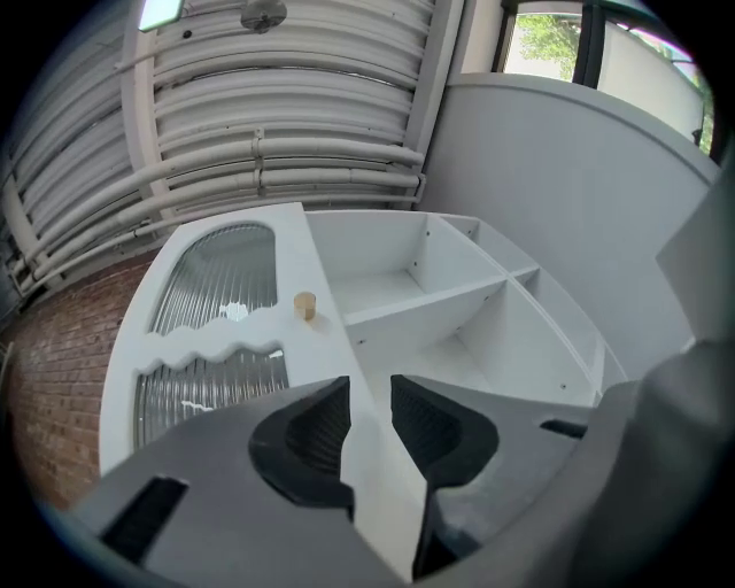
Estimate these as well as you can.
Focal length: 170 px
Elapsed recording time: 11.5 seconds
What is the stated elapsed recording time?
The stated elapsed recording time is 11.5 seconds.

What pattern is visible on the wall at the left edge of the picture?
The wall shows a pattern of bricks laid in rows.

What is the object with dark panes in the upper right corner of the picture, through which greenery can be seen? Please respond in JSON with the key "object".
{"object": "window"}

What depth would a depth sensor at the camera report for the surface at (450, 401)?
approximately 6.3 cm

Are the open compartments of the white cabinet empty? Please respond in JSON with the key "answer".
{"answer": "yes"}

